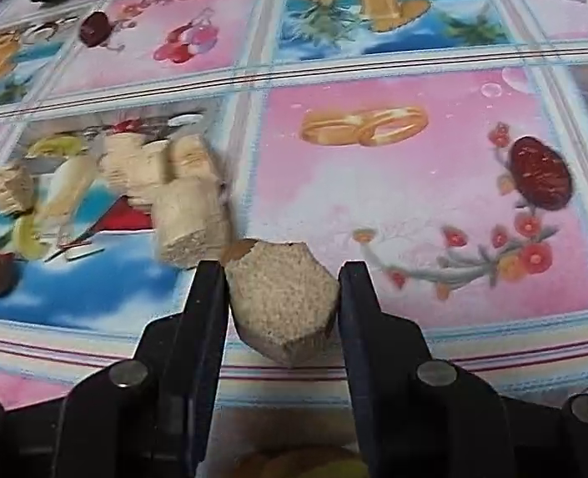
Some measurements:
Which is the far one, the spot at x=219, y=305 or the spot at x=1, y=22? spot at x=1, y=22
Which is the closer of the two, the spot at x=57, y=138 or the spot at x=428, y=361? spot at x=428, y=361
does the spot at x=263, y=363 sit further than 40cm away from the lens no
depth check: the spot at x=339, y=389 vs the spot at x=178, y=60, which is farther spot at x=178, y=60
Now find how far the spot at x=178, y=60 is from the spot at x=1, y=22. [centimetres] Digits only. 25.2
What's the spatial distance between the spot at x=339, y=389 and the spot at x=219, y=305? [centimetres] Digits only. 5.7
